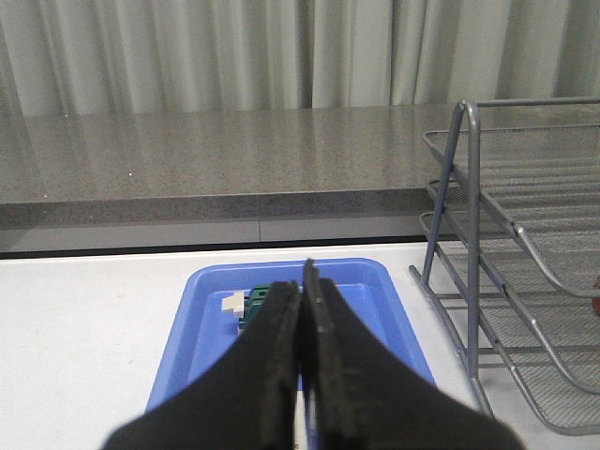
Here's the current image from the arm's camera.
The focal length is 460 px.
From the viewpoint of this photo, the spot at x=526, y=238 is 0.349 meters away.
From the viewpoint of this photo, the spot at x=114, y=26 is 1.227 meters away.
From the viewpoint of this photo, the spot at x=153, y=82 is 1.313 meters away.
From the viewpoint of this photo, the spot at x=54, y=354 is 0.526 meters away.
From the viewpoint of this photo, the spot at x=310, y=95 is 1.324 meters away.
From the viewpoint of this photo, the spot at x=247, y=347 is 0.084 meters away.
